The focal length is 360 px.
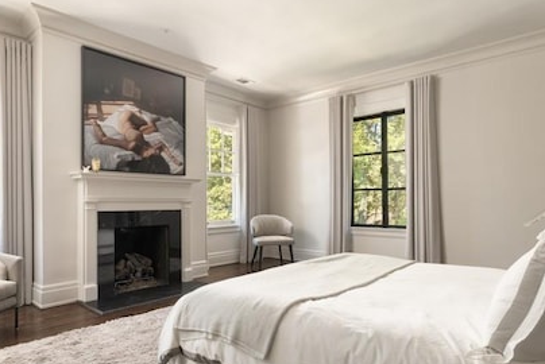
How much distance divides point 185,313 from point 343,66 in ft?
13.7

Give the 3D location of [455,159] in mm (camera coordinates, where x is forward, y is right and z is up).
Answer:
(4607, 2271, 261)

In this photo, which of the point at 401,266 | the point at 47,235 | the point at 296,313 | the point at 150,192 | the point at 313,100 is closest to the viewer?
the point at 296,313

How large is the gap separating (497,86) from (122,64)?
4327 mm

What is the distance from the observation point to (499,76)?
4.36m

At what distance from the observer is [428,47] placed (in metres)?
4.48

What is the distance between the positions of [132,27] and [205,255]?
2.92 m

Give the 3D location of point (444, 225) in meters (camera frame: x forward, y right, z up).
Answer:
(4.62, 2.17, -0.57)

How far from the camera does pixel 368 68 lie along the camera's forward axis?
202 inches

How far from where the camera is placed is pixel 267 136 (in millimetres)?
6600

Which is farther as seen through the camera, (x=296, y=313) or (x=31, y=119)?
(x=31, y=119)

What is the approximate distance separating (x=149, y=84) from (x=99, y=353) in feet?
10.2

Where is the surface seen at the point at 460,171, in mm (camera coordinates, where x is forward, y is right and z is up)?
(4558, 2318, 109)

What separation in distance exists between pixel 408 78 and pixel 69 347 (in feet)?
16.0

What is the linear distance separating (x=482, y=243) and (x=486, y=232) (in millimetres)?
137

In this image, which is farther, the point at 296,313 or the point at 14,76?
the point at 14,76

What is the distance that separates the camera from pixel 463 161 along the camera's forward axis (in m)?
4.55

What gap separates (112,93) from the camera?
4054mm

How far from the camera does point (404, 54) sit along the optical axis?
4677mm

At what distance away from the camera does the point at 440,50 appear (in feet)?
14.9

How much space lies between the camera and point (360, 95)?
5618 mm

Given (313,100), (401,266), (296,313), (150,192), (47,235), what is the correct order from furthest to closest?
(313,100) → (150,192) → (47,235) → (401,266) → (296,313)
